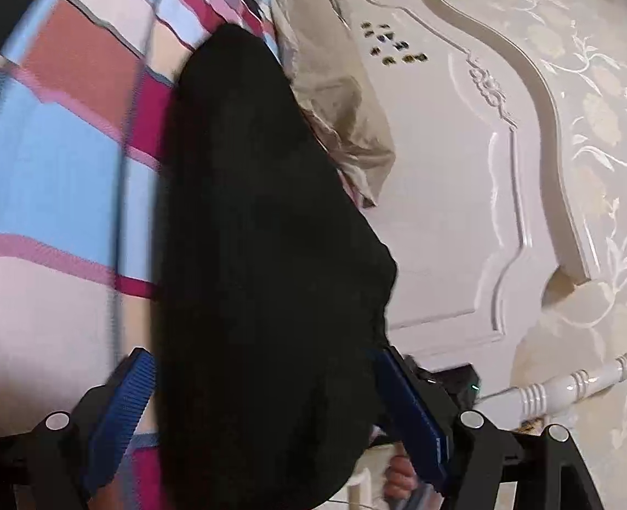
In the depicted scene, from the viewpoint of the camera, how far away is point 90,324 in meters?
0.09

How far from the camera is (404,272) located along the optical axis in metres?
0.71

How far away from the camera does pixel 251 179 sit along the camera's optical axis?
0.506ft

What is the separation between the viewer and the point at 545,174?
2.142 ft

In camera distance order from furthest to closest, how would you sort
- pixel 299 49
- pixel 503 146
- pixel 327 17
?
pixel 503 146 → pixel 327 17 → pixel 299 49

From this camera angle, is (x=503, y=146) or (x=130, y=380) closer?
(x=130, y=380)

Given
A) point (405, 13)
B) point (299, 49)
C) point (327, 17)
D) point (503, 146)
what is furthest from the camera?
point (405, 13)

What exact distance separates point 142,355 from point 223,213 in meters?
0.07

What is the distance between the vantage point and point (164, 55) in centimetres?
16.8

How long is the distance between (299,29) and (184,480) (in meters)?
0.58

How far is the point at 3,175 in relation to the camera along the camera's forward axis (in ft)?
0.22

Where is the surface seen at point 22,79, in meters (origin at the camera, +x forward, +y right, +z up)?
(0.072, -0.099, 0.065)

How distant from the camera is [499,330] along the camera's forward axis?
614 millimetres

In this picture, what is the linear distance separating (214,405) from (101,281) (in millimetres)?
64

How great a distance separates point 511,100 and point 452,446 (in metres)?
0.95

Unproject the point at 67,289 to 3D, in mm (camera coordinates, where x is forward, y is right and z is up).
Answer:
(87, -78, -11)

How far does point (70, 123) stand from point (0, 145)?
35mm

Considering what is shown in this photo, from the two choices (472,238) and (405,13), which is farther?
(405,13)

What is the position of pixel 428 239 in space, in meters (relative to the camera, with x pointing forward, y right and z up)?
(0.707, 0.253, 0.035)

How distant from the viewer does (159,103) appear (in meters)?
0.15

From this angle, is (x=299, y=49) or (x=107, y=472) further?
(x=299, y=49)

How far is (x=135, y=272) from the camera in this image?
0.392ft

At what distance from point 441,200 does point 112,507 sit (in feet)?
2.50
